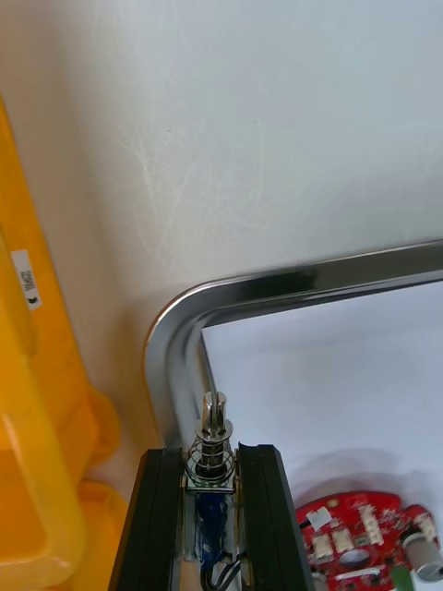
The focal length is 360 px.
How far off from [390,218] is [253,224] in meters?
0.06

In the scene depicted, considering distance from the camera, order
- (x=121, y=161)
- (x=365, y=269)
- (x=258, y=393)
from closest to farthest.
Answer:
(x=365, y=269)
(x=121, y=161)
(x=258, y=393)

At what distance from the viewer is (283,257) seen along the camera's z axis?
17.2 cm

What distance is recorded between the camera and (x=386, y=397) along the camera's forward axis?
184 millimetres

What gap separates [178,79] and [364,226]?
0.347 ft

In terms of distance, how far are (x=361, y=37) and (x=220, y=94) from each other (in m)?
0.06

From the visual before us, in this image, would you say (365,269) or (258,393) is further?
(258,393)

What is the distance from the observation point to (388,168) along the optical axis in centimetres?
16.1

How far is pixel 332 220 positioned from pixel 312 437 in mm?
112

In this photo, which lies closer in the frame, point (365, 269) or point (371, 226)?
point (365, 269)

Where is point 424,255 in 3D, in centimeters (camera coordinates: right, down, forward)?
(8.2, -1.2, 14.0)

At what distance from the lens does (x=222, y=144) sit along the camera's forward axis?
0.16m

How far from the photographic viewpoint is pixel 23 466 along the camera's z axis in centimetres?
12.5

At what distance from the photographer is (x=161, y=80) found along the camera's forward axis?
15.8 centimetres

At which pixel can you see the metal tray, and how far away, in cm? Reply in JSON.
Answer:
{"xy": [185, 313], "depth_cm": 14.9}

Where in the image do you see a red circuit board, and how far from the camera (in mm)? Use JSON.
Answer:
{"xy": [368, 545], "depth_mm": 193}

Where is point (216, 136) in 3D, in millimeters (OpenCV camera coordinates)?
(2, -67, 161)

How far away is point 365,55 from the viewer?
0.499ft

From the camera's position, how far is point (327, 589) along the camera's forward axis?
0.20 m
